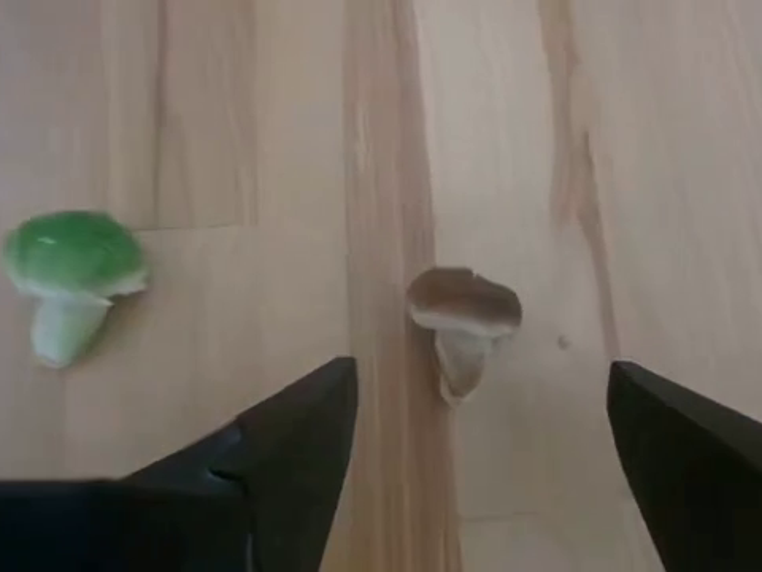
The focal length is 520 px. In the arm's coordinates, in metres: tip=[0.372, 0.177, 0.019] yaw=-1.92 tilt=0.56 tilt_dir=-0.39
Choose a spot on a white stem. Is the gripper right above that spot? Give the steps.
White stem: at (462, 348)
Going straight down, the gripper lands at: (484, 378)
Error right in the image ≈ -0.006 m
Error up in the image ≈ 0.006 m
Image right, in the arm's axes = (cos(yaw), sin(yaw)) = (cos(-1.92), sin(-1.92)) = (-0.342, -0.940)
Image up, in the arm's axes = (-sin(yaw), cos(yaw)) = (0.940, -0.342)
Move = error right × image right + error up × image up = -0.006 × (-0.342, -0.940) + 0.006 × (0.940, -0.342) = (0.008, 0.004) m
Goal = tip + move = (0.372, 0.177) + (0.008, 0.004) = (0.380, 0.181) m
Length of the move = √(0.008² + 0.004²) = 0.009 m
Lined up (within 0.02 m)? 0.009 < 0.02, so yes
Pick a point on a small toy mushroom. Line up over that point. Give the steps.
Small toy mushroom: at (462, 307)
Going straight down, the gripper lands at: (484, 378)
Error right in the image ≈ -0.006 m
Error up in the image ≈ 0.016 m
Image right, in the arm's axes = (cos(yaw), sin(yaw)) = (cos(-1.92), sin(-1.92)) = (-0.342, -0.940)
Image up, in the arm's axes = (-sin(yaw), cos(yaw)) = (0.940, -0.342)
Move = error right × image right + error up × image up = -0.006 × (-0.342, -0.940) + 0.016 × (0.940, -0.342) = (0.017, 0.000) m
Goal = tip + move = (0.372, 0.177) + (0.017, 0.000) = (0.389, 0.177) m
Length of the move = √(0.017² + 0.000²) = 0.017 m
Already lined up (within 0.02 m)? 0.017 < 0.02, so yes
